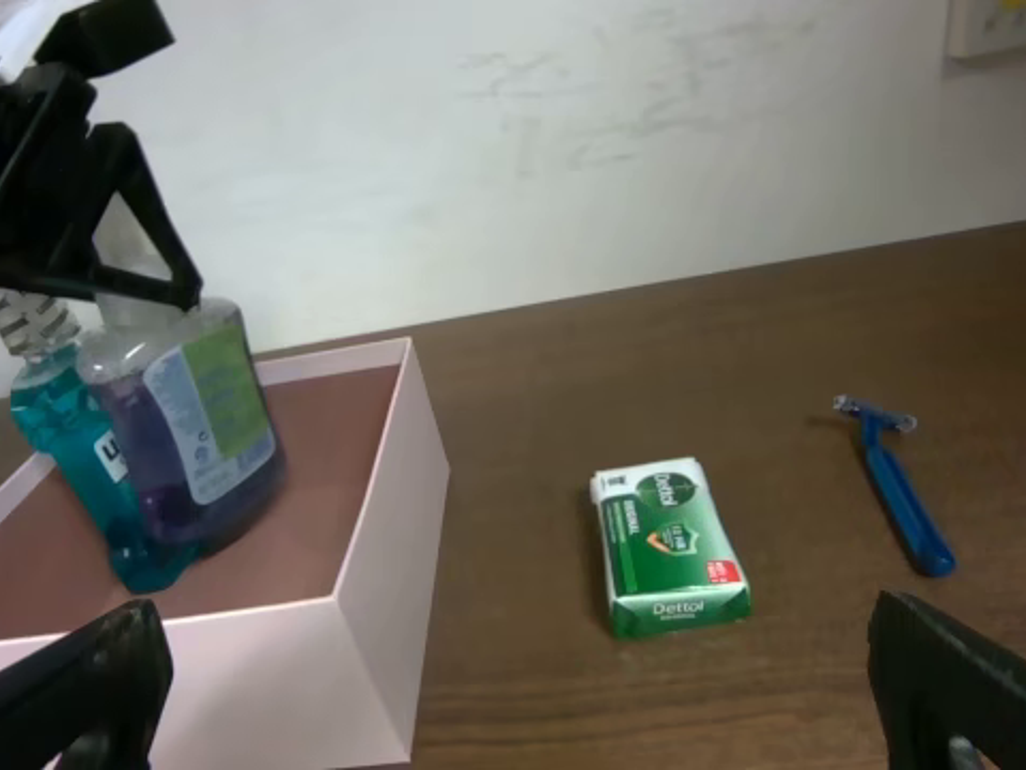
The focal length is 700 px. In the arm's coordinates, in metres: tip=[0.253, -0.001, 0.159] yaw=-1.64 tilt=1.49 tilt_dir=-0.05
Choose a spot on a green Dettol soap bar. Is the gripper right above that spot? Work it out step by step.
Green Dettol soap bar: pixel (674, 574)
Going straight down, the gripper lands: below the image
Gap right in the image ≈ 0.045 m
Gap up in the image ≈ 0.148 m
Image right, in the arm's axes = (cos(yaw), sin(yaw)) = (cos(-1.64), sin(-1.64)) = (-0.069, -0.998)
Image up, in the arm's axes = (-sin(yaw), cos(yaw)) = (0.998, -0.069)
Move = gap right * image right + gap up * image up = 0.045 * (-0.069, -0.998) + 0.148 * (0.998, -0.069) = (0.145, -0.055) m
Target = tip + move = (0.253, -0.001) + (0.145, -0.055) = (0.398, -0.056) m
Length of the move = sqrt(0.145^2 + (-0.055)^2) = 0.155 m
Lined up (within 0.02 m)? 0.155 >= 0.02, so no
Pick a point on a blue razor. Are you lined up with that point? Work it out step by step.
Blue razor: pixel (930, 557)
Going straight down, the gripper lands: below the image
Gap right in the image ≈ 0.155 m
Gap up in the image ≈ 0.156 m
Image right, in the arm's axes = (cos(yaw), sin(yaw)) = (cos(-1.64), sin(-1.64)) = (-0.069, -0.998)
Image up, in the arm's axes = (-sin(yaw), cos(yaw)) = (0.998, -0.069)
Move = gap right * image right + gap up * image up = 0.155 * (-0.069, -0.998) + 0.156 * (0.998, -0.069) = (0.145, -0.165) m
Target = tip + move = (0.253, -0.001) + (0.145, -0.165) = (0.398, -0.166) m
Length of the move = sqrt(0.145^2 + (-0.165)^2) = 0.220 m
Lined up (within 0.02 m)? 0.220 >= 0.02, so no
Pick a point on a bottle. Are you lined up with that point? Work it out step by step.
Bottle: pixel (63, 420)
Going straight down, the gripper lands: below the image
Gap right in the image ≈ -0.224 m
Gap up in the image ≈ 0.207 m
Image right, in the arm's axes = (cos(yaw), sin(yaw)) = (cos(-1.64), sin(-1.64)) = (-0.069, -0.998)
Image up, in the arm's axes = (-sin(yaw), cos(yaw)) = (0.998, -0.069)
Move = gap right * image right + gap up * image up = -0.224 * (-0.069, -0.998) + 0.207 * (0.998, -0.069) = (0.222, 0.209) m
Target = tip + move = (0.253, -0.001) + (0.222, 0.209) = (0.475, 0.208) m
Length of the move = sqrt(0.222^2 + 0.209^2) = 0.305 m
Lined up (within 0.02 m)? 0.305 >= 0.02, so no
